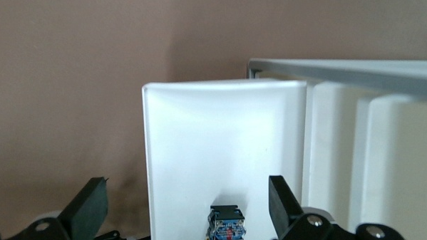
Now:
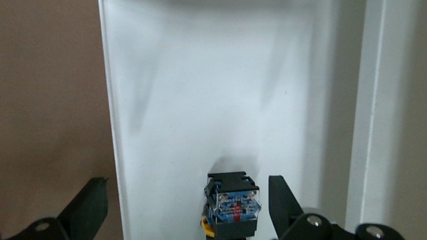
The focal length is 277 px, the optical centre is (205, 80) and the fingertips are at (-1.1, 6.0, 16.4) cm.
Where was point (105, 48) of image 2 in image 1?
[147, 123]
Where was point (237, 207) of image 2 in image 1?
[229, 231]
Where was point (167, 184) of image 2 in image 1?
[182, 212]
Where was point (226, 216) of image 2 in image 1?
[221, 236]
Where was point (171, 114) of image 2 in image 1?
[186, 164]
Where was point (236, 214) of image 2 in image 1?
[228, 235]
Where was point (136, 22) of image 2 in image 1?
[167, 107]
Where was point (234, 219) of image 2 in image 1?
[227, 239]
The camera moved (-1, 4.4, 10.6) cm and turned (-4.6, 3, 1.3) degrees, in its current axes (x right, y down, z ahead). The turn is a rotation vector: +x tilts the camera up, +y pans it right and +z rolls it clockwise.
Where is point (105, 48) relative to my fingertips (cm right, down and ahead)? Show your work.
Same point in image 1: (147, 123)
Lens distortion: small
Corrected for the turn = (147, 123) rotated by (4.6, -3, -1.3) degrees = (133, 102)
Parallax in y = 102 − 48 = 54 px
Pixels from centre = 102 − 80 = 22 px
Depth = (focal length × move down − pixels from centre × move ahead) ÷ parallax = (277 × 4.4 − 22 × 10.6) ÷ 54 = (1218.8 − 233.2) ÷ 54 = 985.6 ÷ 54 = 18.3 cm
Right of the camera = (x − centre x) × depth ÷ focal length = (105 − 205) × 18.3 ÷ 277 = -6.6 cm
Down from the camera = (y − centre y) × depth ÷ focal length = (48 − 80) × 18.3 ÷ 277 = -2.1 cm
Offset = (right, down, depth) − fingertips = (-6.6, -2.1, 18.3) − (-1.1, 6.0, 16.4) = (-5.5, -8.1, 1.9) cm
Would closing now pinch that exact spot? no
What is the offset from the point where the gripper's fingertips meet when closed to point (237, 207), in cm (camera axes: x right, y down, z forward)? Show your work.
Same point in image 1: (229, 231)
Lens distortion: small
Corrected for the turn = (229, 231) rotated by (4.6, -3, -1.3) degrees = (217, 202)
Parallax in x = 217 − 237 = -20 px
Pixels from centre = 217 − 205 = 12 px
Depth = (focal length × move right − pixels from centre × move ahead) ÷ parallax = (277 × (-1) − 12 × 10.6) ÷ (-20) = (-277 − 127.2) ÷ (-20) = -404.2 ÷ (-20) = 20.2 cm
Right of the camera = (x − centre x) × depth ÷ focal length = (237 − 205) × 20.2 ÷ 277 = 2.3 cm
Down from the camera = (y − centre y) × depth ÷ focal length = (207 − 80) × 20.2 ÷ 277 = 9.3 cm
Offset = (right, down, depth) − fingertips = (2.3, 9.3, 20.2) − (-1.1, 6.0, 16.4) = (3.4, 3.3, 3.8) cm
Would closing now pinch that exact spot? no
